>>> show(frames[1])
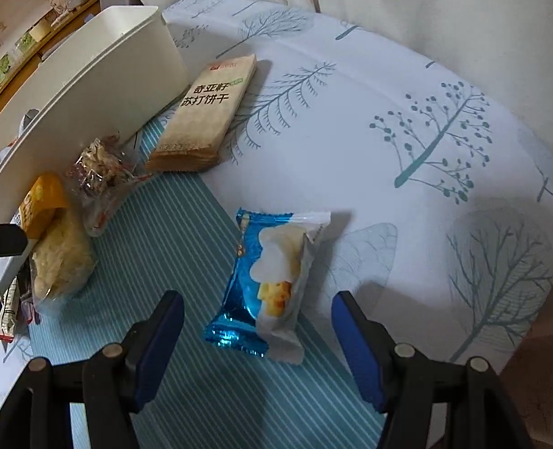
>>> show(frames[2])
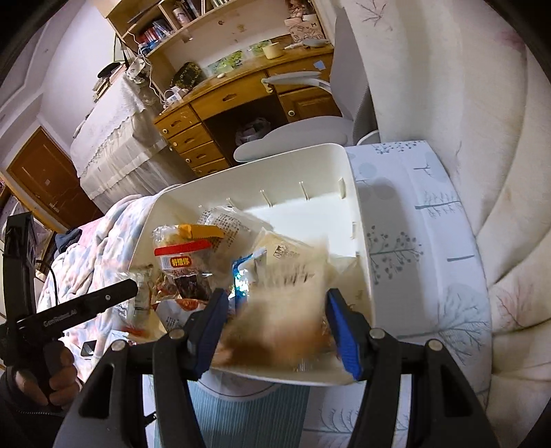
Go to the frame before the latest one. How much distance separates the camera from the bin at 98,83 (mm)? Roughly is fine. 163 mm
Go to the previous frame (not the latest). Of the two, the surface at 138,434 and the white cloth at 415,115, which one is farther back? the white cloth at 415,115
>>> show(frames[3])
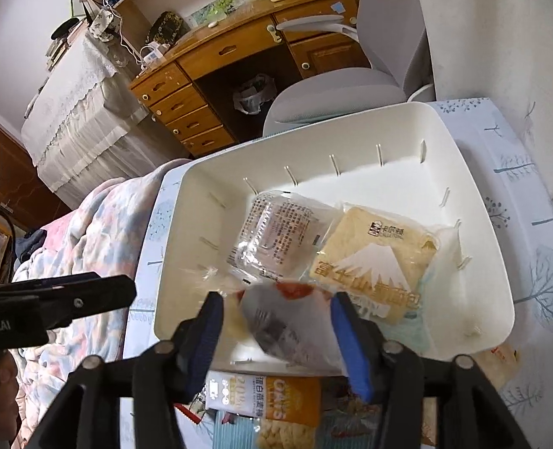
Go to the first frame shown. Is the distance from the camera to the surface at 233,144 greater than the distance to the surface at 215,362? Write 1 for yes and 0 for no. 1
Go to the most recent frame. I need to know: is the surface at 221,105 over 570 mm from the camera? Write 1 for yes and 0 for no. 1
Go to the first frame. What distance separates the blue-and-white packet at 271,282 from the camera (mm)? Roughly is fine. 120 mm
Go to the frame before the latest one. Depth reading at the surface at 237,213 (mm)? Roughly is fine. 312 mm
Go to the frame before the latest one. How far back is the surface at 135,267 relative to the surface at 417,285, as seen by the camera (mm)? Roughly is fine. 74 mm
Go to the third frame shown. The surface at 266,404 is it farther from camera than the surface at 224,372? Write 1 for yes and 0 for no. 0
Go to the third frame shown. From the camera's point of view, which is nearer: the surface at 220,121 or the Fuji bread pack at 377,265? the Fuji bread pack at 377,265
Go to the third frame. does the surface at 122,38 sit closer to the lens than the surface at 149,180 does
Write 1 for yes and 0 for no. 0
